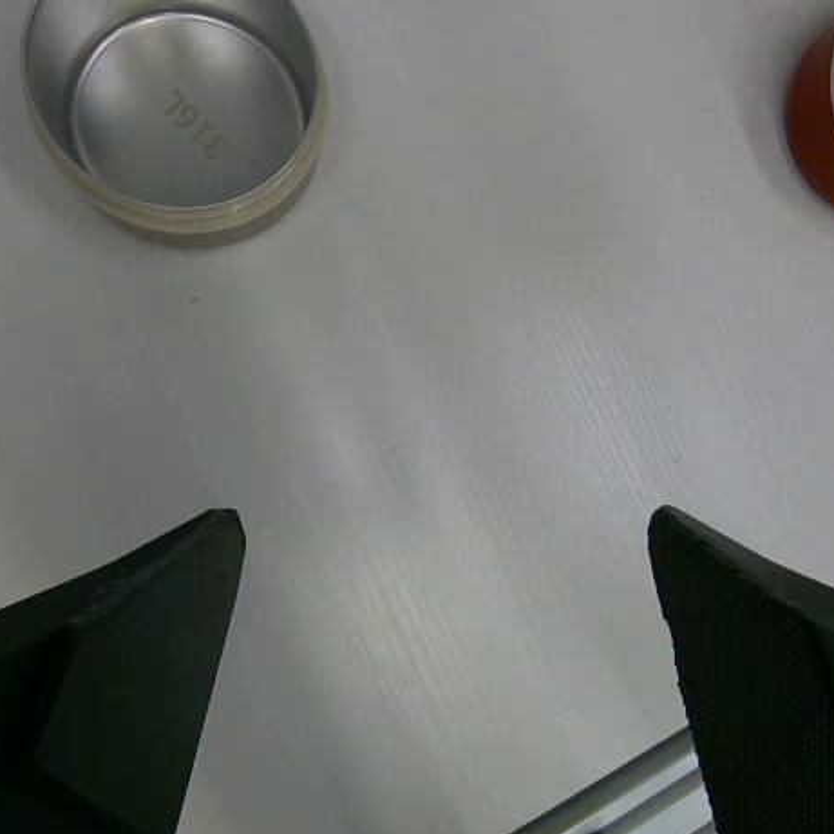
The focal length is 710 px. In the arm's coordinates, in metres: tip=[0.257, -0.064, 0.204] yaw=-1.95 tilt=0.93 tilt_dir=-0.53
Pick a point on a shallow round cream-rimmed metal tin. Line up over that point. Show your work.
Shallow round cream-rimmed metal tin: at (178, 109)
Going straight down, the gripper lands at: (366, 494)
Gap right in the image ≈ -0.085 m
Gap up in the image ≈ 0.174 m
Image right, in the arm's axes = (cos(yaw), sin(yaw)) = (cos(-1.95), sin(-1.95)) = (-0.370, -0.929)
Image up, in the arm's axes = (-sin(yaw), cos(yaw)) = (0.929, -0.370)
Move = gap right × image right + gap up × image up = -0.085 × (-0.370, -0.929) + 0.174 × (0.929, -0.370) = (0.193, 0.015) m
New position = tip + move = (0.257, -0.064) + (0.193, 0.015) = (0.450, -0.049) m
Length of the move = √(0.193² + 0.015²) = 0.194 m
Lined up before the move (within 0.02 m)? 0.194 ≥ 0.02, so no
